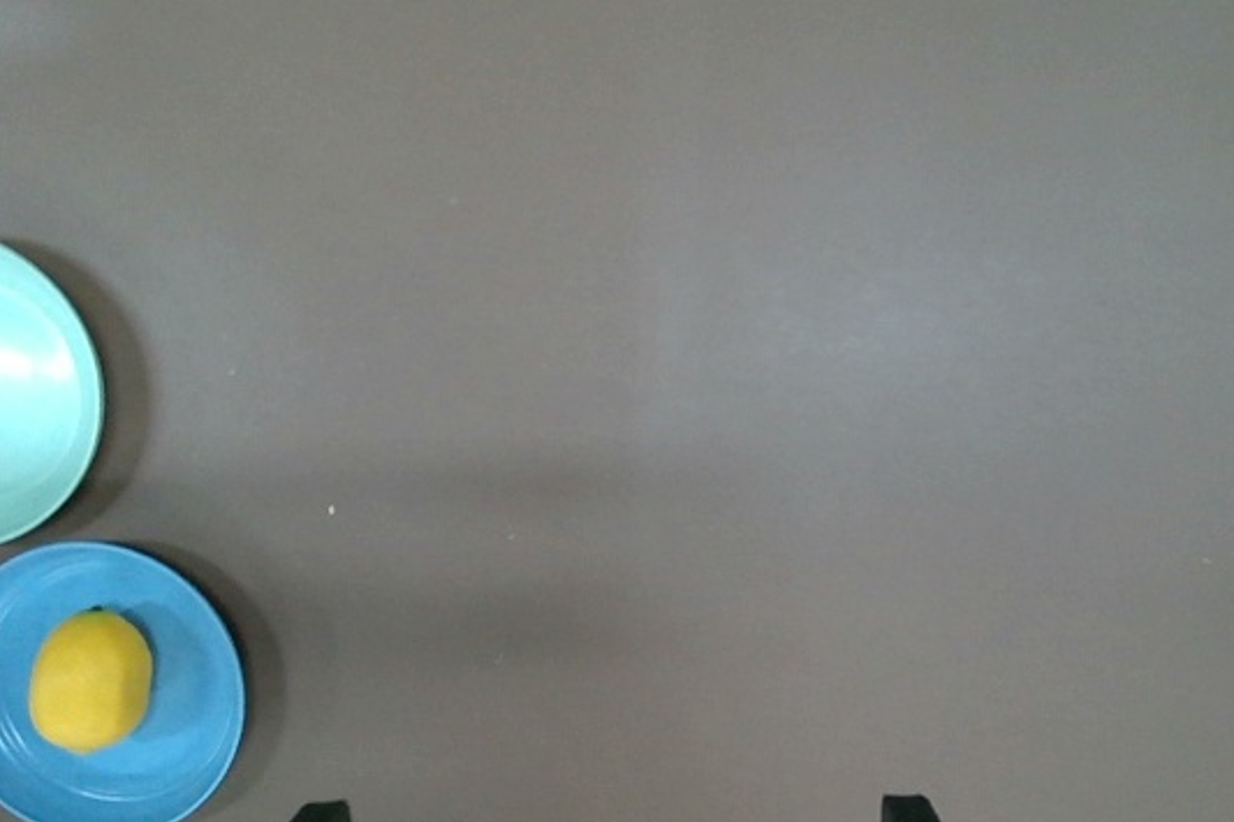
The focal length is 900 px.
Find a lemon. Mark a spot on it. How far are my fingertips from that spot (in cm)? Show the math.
Where the fingertips would meet: pixel (618, 813), depth ≈ 16.4 cm
Lemon: pixel (93, 668), depth ≈ 53.7 cm
Forward = object depth - fingertip depth = 53.7 - 16.4 = 37.3 cm
Right of the fingertips ≈ -34.2 cm
Down from the fingertips ≈ 4.9 cm
Distance = √(forward² + right² + down²) = √(37.3² + (-34.2)² + 4.9²) = 50.8 cm
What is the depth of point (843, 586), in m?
0.571
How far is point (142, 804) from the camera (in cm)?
59.0
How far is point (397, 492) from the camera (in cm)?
57.5
